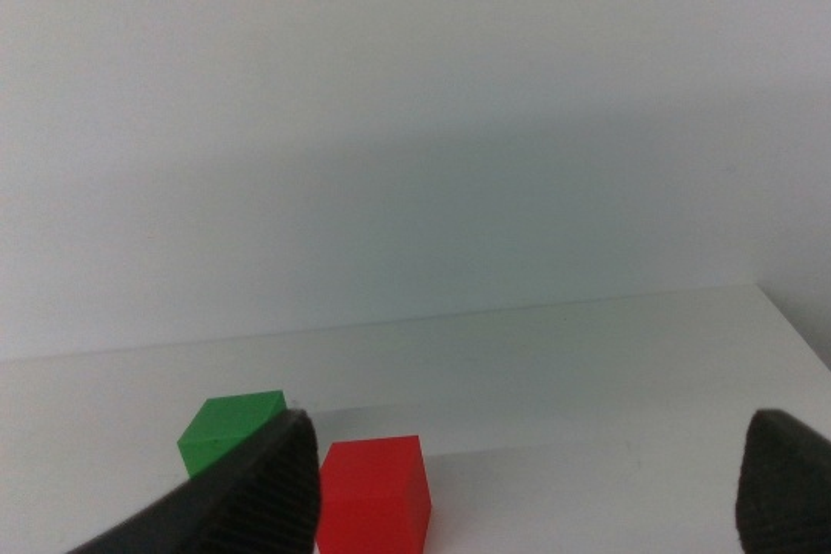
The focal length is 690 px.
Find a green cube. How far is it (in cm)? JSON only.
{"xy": [231, 416], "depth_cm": 43.4}
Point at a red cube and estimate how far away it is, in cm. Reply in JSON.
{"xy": [374, 479], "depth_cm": 34.9}
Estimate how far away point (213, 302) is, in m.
0.652
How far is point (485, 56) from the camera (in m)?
0.567
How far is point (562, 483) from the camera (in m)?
0.413
